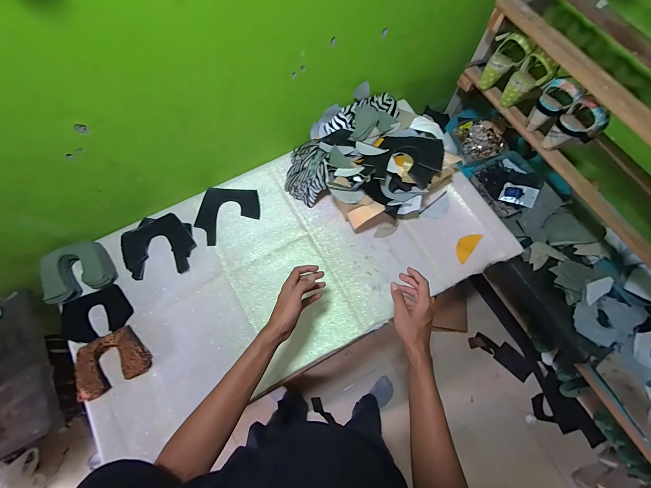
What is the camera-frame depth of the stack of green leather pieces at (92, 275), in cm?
77.6
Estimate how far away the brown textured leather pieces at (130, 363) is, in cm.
72.3
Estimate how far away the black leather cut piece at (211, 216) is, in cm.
87.8
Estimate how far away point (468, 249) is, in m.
0.846
